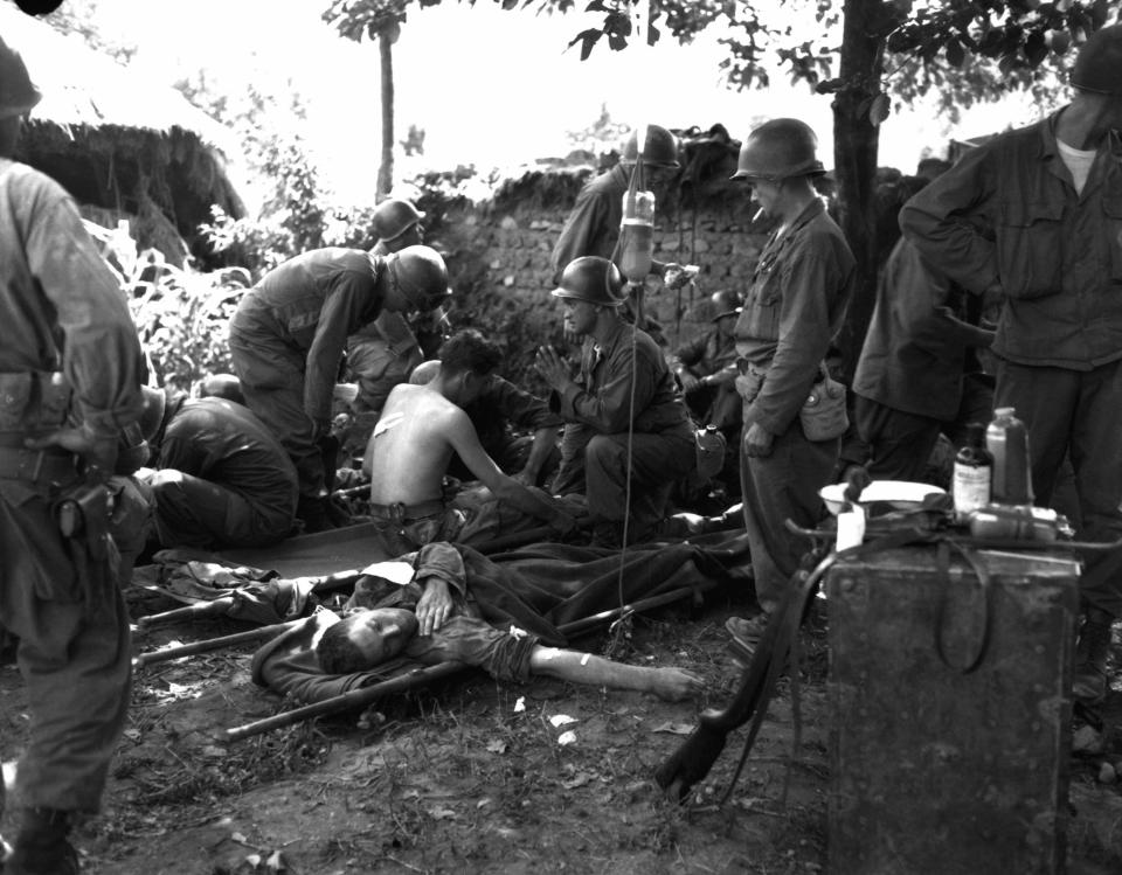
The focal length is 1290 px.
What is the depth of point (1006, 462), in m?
3.520
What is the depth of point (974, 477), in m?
3.516
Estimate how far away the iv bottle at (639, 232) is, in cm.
503.9
